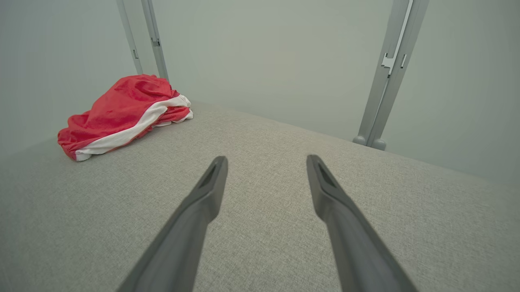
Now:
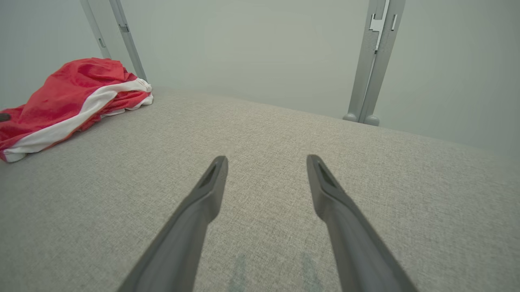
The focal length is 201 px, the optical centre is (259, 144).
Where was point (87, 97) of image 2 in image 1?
[146, 110]
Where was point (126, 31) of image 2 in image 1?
[157, 45]
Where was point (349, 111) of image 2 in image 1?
[359, 134]
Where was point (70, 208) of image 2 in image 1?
[148, 202]
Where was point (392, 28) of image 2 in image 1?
[402, 65]
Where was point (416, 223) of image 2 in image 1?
[417, 229]
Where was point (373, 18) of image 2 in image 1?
[386, 57]
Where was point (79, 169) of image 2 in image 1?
[146, 172]
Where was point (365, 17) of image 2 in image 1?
[377, 55]
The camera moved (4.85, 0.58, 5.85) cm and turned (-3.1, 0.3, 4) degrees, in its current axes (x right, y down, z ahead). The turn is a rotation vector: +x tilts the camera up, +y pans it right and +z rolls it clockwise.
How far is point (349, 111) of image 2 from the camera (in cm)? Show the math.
In image 1: (359, 134)
Lens distortion: small
Without the rotation = (359, 134) rotated by (3.1, -0.3, -4) degrees = (357, 116)
Disparity in x = 357 - 349 = 8 px, too small to triangulate
Estimated depth ≈ 55.3 cm
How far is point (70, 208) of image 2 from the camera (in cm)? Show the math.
In image 1: (148, 202)
Lens distortion: too large to triangulate
Estimated depth ≈ 18.0 cm
